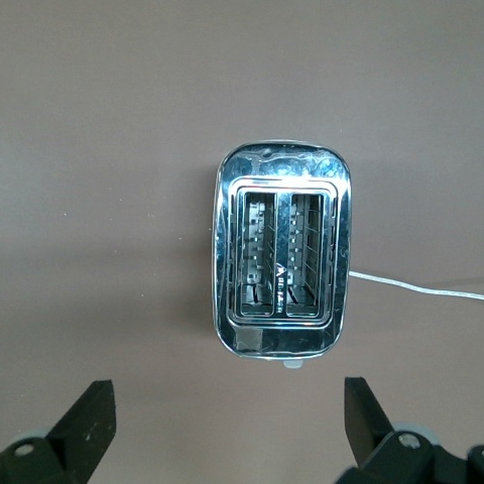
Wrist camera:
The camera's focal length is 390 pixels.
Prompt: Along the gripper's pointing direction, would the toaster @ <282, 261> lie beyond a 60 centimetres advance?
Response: no

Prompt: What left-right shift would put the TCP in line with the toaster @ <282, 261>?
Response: right by 2 inches

